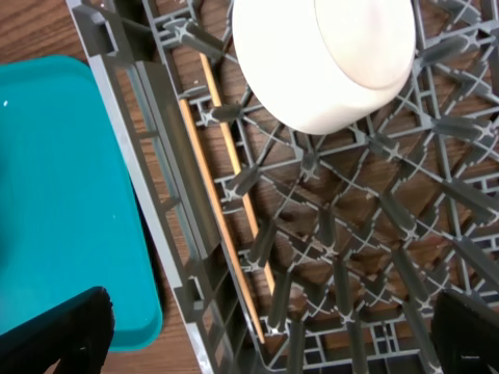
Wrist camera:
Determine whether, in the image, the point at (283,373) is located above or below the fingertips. below
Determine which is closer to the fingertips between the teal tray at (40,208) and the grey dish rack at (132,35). the grey dish rack
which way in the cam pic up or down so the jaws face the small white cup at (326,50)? up
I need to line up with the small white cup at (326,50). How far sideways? 27 mm right
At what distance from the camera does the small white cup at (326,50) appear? around 171 mm
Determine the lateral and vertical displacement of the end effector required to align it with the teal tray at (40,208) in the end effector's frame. 246 mm left, then 97 mm down
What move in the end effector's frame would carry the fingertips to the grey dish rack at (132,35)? 107 mm left, then 69 mm up, then 205 mm forward
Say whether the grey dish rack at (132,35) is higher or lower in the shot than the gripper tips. higher
